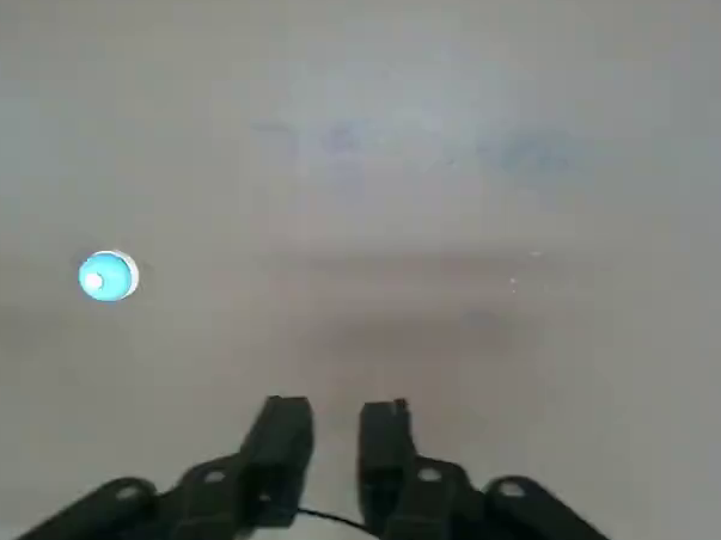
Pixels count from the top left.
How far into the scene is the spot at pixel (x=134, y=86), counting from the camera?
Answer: 53.0 centimetres.
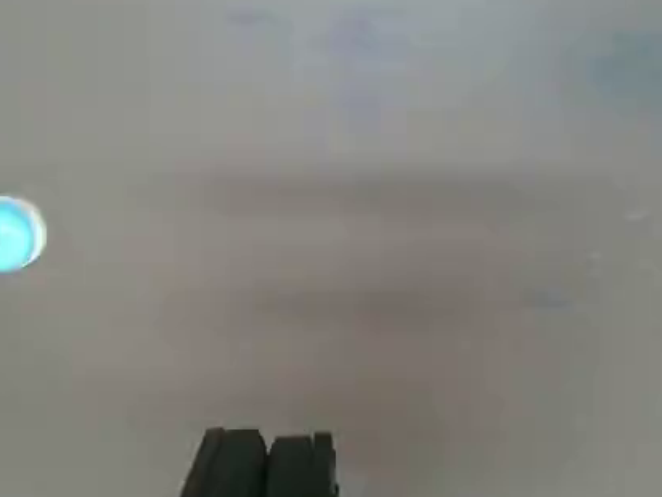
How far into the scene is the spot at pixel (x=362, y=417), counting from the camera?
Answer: 55.9 centimetres.
